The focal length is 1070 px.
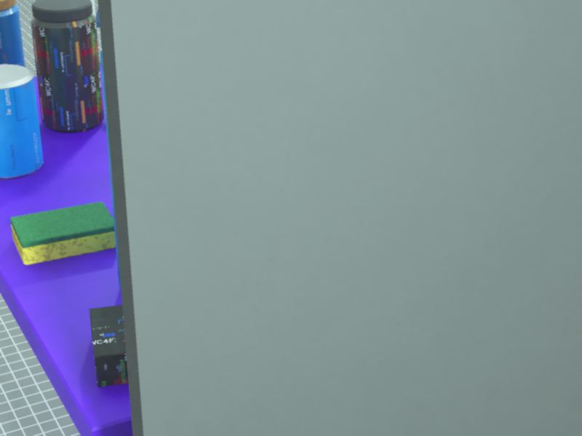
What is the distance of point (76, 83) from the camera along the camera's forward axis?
1.261m

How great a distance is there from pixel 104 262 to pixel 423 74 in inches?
19.14

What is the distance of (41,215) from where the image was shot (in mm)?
1035

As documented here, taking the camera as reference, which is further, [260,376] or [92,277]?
[92,277]

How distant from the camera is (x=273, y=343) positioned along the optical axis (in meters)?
0.629

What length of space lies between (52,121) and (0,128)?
148 mm

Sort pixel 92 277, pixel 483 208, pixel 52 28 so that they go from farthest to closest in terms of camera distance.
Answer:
pixel 52 28 → pixel 92 277 → pixel 483 208

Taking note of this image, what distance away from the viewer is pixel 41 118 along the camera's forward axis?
4.381 ft

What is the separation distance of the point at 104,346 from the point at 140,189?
1.003 feet

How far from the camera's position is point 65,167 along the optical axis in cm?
120.0

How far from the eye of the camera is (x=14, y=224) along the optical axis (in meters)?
1.017

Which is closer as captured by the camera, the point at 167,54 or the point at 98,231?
the point at 167,54

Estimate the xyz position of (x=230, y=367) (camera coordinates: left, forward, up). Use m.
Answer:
(0.035, 0.621, -0.087)

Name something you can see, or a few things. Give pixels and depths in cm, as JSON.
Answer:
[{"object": "sponge", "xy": [63, 232], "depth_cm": 100.2}, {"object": "jar", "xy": [67, 65], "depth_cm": 124.8}]

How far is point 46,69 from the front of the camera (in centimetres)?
125.5

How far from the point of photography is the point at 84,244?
1010mm

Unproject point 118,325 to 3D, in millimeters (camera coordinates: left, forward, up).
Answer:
(137, 850, -85)

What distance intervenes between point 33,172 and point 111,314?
0.372 meters
